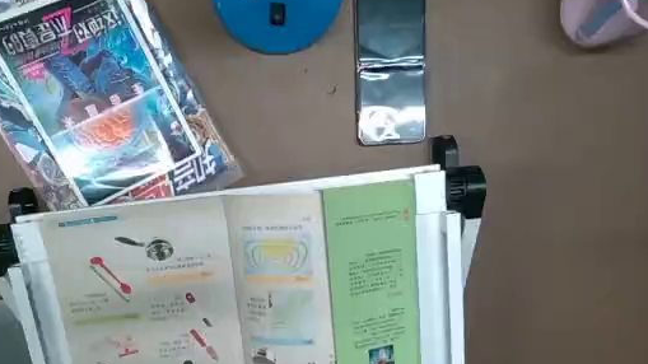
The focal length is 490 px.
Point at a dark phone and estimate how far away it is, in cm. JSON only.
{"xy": [387, 63], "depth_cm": 52.9}
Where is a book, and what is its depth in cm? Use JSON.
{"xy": [243, 309], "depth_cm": 45.3}
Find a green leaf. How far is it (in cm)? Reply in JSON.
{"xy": [377, 285], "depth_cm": 43.6}
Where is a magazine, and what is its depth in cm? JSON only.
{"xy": [82, 82], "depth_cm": 51.1}
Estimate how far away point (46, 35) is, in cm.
49.5
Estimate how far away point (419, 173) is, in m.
0.441
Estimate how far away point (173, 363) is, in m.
0.475
